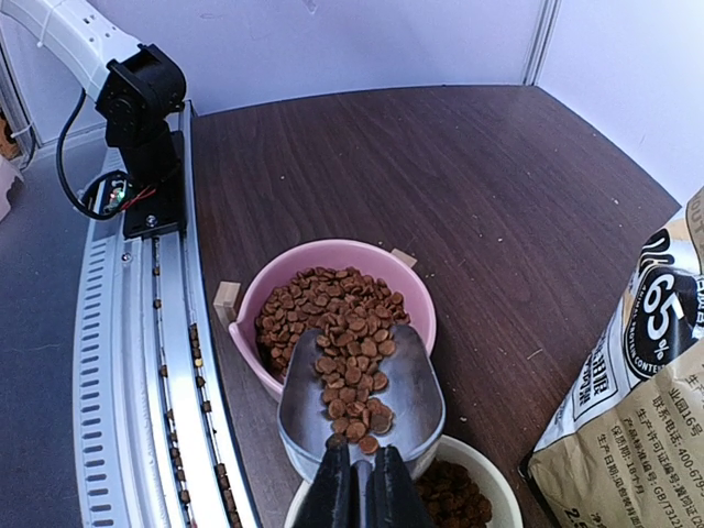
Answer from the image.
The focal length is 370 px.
<question>From the camera, how far is the cream bowl at (494,471) (m)?</question>
<answer>roughly 0.174 m</answer>
<question>How far from the camera would you say pixel (576,271) is (m)?</question>
<answer>roughly 0.346 m</answer>
<question>How far do you reckon the pink bowl at (330,251) is from the cream bowl at (494,471) (m)?</question>
<answer>roughly 0.187 m</answer>
